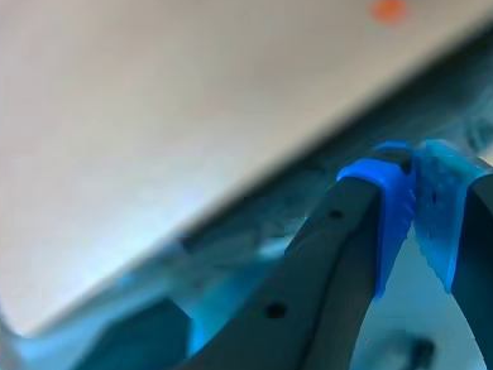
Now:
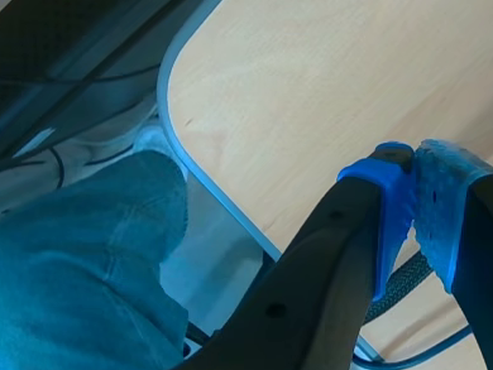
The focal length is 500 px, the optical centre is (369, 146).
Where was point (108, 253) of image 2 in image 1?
hidden
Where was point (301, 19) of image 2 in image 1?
out of view
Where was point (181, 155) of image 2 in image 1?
hidden
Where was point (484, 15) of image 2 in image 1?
out of view
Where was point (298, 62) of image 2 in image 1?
out of view
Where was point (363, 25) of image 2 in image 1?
out of view
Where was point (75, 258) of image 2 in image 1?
hidden
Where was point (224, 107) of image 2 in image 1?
out of view
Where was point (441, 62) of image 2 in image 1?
out of view
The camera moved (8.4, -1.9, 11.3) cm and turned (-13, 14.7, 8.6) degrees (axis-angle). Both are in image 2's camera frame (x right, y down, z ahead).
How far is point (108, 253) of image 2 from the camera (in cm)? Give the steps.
Match in image 1: hidden, so can't triangulate
Depth by eye ≈ 65.1 cm
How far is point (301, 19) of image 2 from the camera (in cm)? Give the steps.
Match in image 1: out of view, so can't triangulate
Depth by eye ≈ 26.1 cm
